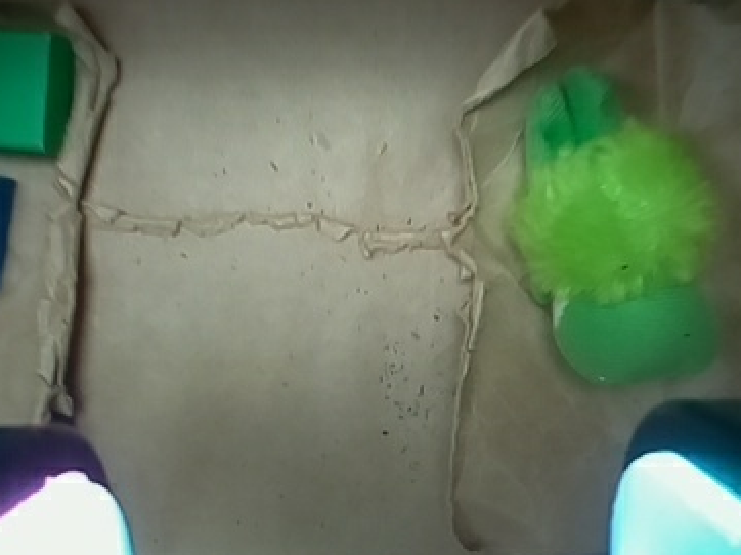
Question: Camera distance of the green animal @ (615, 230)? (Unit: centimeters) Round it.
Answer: Roughly 15 cm from the viewpoint.

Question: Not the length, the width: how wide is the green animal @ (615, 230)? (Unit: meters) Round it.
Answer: I'd put it at 0.05 m.

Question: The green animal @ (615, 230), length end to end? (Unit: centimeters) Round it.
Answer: around 8 cm

